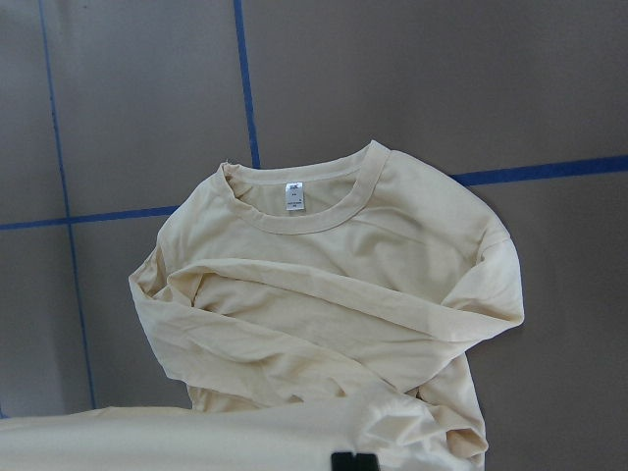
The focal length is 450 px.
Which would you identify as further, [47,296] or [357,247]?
[47,296]

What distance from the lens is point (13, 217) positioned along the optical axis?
0.813 meters

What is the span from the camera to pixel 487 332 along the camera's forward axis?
0.326 metres

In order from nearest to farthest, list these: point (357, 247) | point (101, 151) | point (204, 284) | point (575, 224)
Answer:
point (575, 224)
point (357, 247)
point (204, 284)
point (101, 151)

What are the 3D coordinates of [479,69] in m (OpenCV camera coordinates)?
(0.121, -0.121, 0.333)

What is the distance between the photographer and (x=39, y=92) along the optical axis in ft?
2.323

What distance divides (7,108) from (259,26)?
0.583 metres

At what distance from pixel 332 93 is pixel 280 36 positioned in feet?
0.274

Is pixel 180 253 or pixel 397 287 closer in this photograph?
pixel 397 287

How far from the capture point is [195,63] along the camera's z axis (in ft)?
1.647

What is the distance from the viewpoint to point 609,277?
0.984ft

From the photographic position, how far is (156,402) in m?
0.617

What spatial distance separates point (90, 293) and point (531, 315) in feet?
2.010

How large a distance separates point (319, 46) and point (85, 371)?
618mm

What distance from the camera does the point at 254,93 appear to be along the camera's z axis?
1.505 ft

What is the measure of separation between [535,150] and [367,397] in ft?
0.696

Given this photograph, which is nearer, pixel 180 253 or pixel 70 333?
pixel 180 253

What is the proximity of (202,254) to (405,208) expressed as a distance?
262 millimetres

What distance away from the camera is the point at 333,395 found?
42.0 cm

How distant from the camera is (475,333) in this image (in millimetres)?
329

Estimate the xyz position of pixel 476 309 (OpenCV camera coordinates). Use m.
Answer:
(0.117, 0.055, 0.328)

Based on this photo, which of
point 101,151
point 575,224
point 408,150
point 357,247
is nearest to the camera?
point 575,224

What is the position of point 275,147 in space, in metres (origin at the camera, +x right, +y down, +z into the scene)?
(-0.040, -0.086, 0.451)
